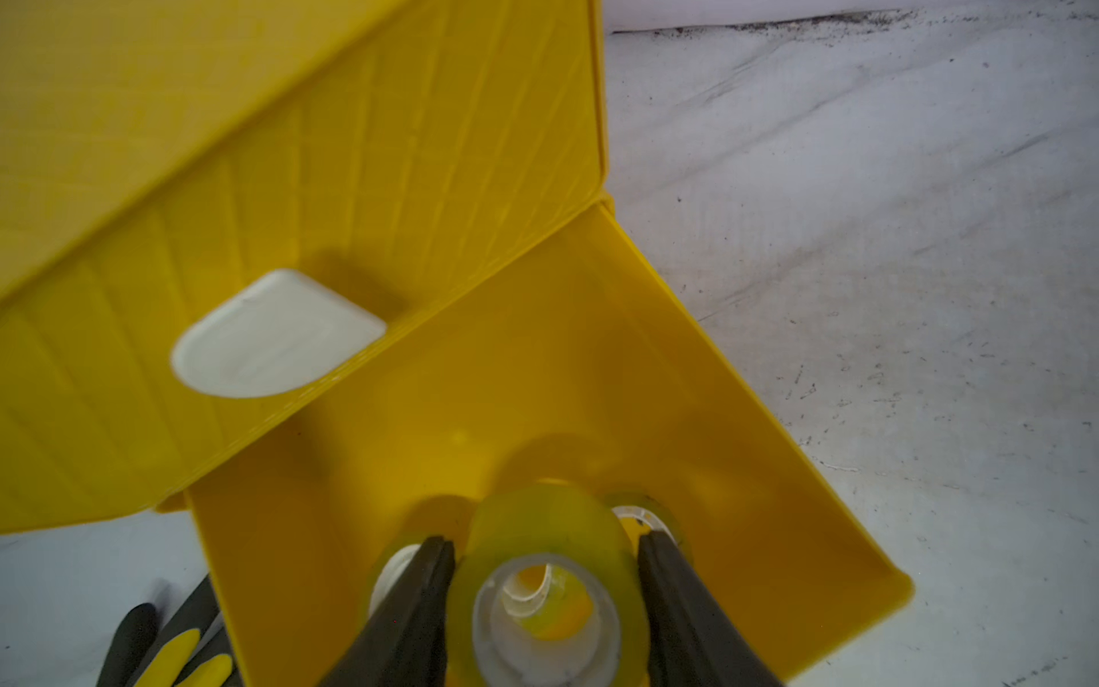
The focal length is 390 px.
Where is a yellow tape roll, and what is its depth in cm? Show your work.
Location: (524, 525)
Opposite edges: (451, 585), (639, 585)
Span in pixels = 639 - 451 = 188 px
Real span ≈ 3.8 cm
Distance = focal length × real span / span in pixels = 390 × 3.8 / 188 = 7.9 cm
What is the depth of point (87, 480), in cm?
10.0
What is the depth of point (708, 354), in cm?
12.3
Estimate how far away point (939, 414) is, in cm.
21.7
